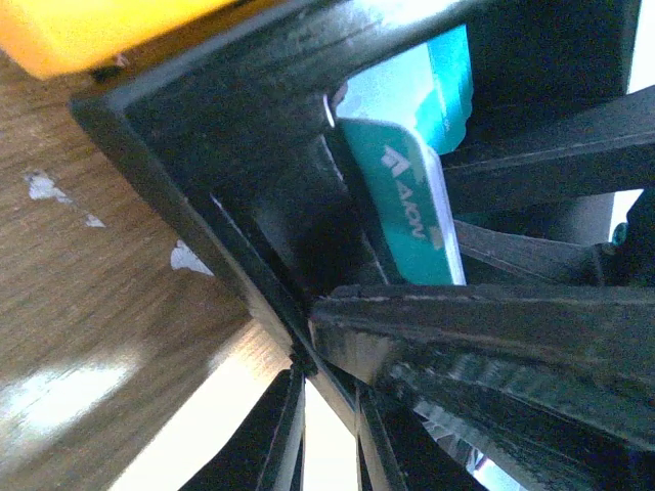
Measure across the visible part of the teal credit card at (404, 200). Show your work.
True size ≈ 1.1 cm
Edge pixels: (378, 211), (445, 184)
Size in pixels = √((445 − 378)² + (211 − 184)²) = 72 px
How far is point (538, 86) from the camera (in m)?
0.186
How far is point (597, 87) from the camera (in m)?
0.174
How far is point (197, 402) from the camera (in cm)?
9.8
